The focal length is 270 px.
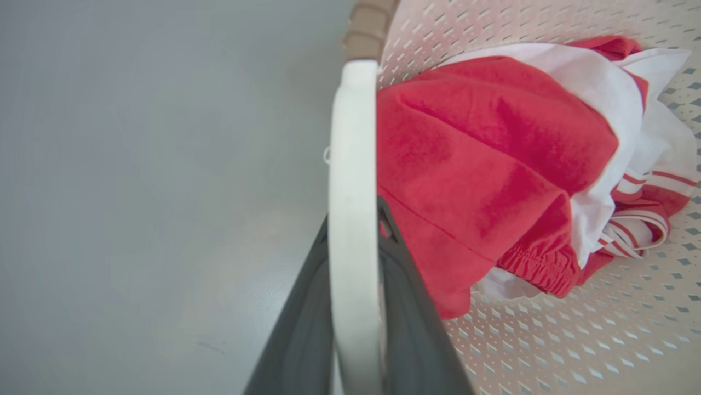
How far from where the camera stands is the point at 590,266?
20.5 centimetres

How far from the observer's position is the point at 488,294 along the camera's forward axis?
0.669ft

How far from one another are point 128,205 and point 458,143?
0.735 feet

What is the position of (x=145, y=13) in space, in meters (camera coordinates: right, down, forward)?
(-0.140, -0.118, 0.173)

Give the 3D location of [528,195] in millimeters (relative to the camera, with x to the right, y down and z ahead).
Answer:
(84, 4, 125)

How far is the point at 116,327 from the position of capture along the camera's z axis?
199 mm

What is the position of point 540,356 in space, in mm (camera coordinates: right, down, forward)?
(124, 111, 168)

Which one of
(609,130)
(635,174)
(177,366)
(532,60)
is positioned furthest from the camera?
(177,366)

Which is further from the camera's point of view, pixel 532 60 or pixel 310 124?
pixel 310 124

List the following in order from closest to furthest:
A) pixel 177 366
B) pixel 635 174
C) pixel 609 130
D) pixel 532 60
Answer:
pixel 609 130 → pixel 532 60 → pixel 635 174 → pixel 177 366

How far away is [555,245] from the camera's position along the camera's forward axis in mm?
141

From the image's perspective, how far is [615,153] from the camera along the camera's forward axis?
13.3cm

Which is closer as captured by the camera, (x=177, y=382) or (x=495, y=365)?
(x=495, y=365)

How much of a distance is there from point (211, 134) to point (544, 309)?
0.916ft

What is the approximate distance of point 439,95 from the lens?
0.127 m

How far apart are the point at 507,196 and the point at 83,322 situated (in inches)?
12.23

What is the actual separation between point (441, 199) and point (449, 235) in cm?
1.7

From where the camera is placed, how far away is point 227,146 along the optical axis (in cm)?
19.1

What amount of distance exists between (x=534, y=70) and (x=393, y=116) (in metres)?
0.083

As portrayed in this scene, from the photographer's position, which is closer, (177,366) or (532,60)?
(532,60)

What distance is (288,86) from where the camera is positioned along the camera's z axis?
0.191m

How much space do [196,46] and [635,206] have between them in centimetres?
34.1

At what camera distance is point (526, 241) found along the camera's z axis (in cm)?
14.3
